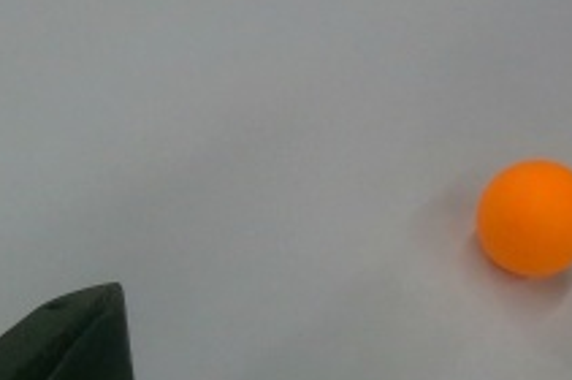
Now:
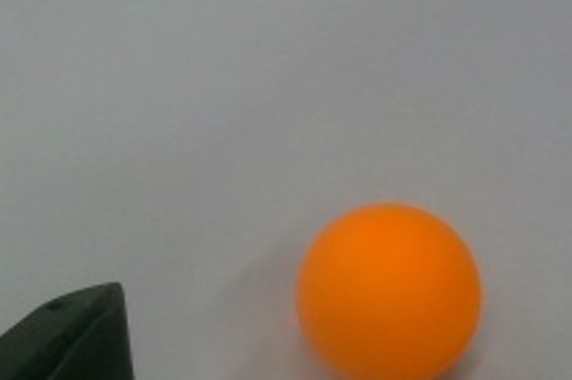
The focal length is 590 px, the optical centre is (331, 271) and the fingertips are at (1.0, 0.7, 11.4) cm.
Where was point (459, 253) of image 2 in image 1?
out of view
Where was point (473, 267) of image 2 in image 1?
out of view
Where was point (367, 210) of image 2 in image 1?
[526, 167]
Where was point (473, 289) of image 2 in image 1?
out of view
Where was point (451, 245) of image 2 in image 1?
out of view
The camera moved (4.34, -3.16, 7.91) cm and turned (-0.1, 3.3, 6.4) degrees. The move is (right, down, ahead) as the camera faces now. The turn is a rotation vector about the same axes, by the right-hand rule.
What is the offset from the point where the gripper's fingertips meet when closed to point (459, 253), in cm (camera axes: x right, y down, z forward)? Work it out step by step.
In image 1: out of view, so can't triangulate
Estimated depth ≈ 12.0 cm
Right of the camera = (x − centre x) × depth ÷ focal length = (459 − 331) × 12.0 ÷ 590 = 2.6 cm
Down from the camera = (y − centre y) × depth ÷ focal length = (253 − 271) × 12.0 ÷ 590 = -0.4 cm
Offset = (right, down, depth) − fingertips = (2.6, -0.4, 12.0) − (1.0, 0.7, 11.4) = (1.6, -1.1, 0.6) cm
Would closing now pinch that exact spot? maybe
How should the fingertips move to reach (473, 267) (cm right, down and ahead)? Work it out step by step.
In image 1: out of view, so can't triangulate
Estimated depth ≈ 12.2 cm
Right of the camera = (x − centre x) × depth ÷ focal length = (473 − 331) × 12.2 ÷ 590 = 2.9 cm
Down from the camera = (y − centre y) × depth ÷ focal length = (267 − 271) × 12.2 ÷ 590 = -0.1 cm
Offset = (right, down, depth) − fingertips = (2.9, -0.1, 12.2) − (1.0, 0.7, 11.4) = (1.9, -0.8, 0.8) cm
Would closing now pinch that exact spot? maybe
